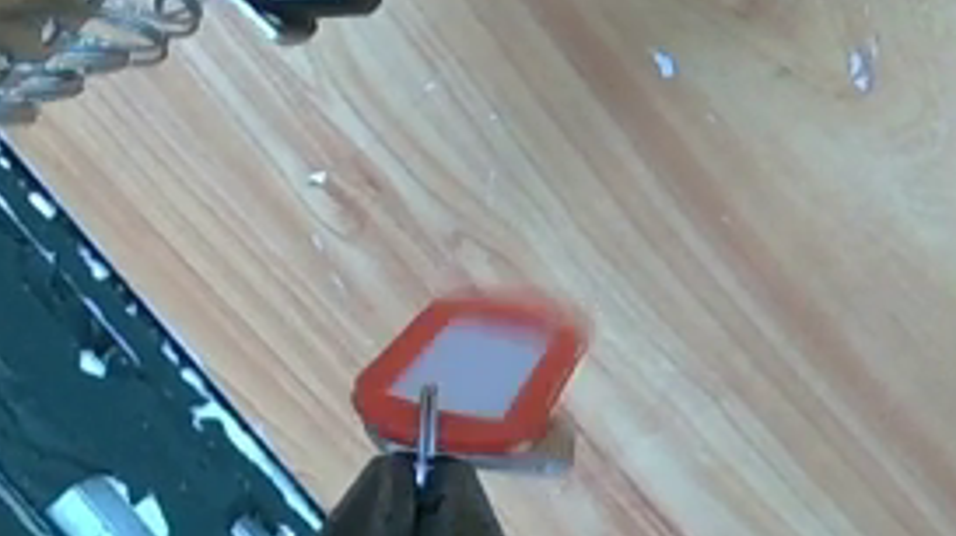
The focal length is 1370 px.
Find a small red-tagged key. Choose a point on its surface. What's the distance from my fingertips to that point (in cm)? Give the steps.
Where the fingertips would meet: pixel (420, 496), depth ≈ 14.9 cm
Small red-tagged key: pixel (470, 366), depth ≈ 16.3 cm
Forward = object depth − fingertip depth = 16.3 − 14.9 = 1.4 cm
Right of the fingertips ≈ 0.5 cm
Down from the fingertips ≈ -1.4 cm
Straight-line distance = √(forward² + right² + down²) = √(1.4² + 0.5² + (-1.4)²) = 2.0 cm
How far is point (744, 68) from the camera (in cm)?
30.1
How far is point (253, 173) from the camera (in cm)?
33.2
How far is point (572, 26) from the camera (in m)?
0.307
